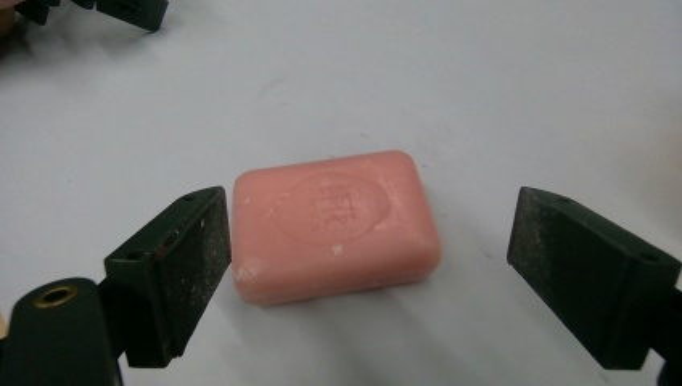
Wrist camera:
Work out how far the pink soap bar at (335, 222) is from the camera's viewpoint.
12.9cm
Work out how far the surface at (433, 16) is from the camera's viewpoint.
25.0cm
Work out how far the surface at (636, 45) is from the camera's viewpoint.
22.4cm
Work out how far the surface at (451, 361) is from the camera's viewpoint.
12.7cm
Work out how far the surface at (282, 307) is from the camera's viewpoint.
14.0cm
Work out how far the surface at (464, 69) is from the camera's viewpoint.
21.7cm
